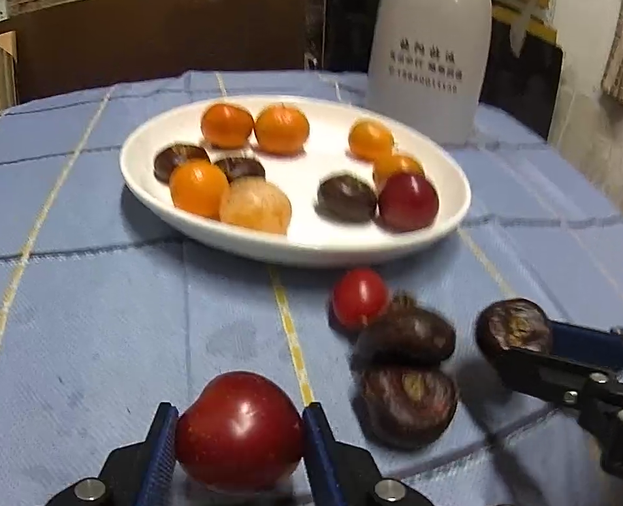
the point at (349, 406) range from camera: 168 mm
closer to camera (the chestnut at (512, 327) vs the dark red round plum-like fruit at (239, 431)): the dark red round plum-like fruit
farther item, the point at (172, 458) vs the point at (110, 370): the point at (110, 370)
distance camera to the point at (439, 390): 159 mm
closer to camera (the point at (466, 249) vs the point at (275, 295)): the point at (275, 295)
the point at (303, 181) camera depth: 308 mm
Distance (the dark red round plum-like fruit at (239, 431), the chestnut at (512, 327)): 133 mm
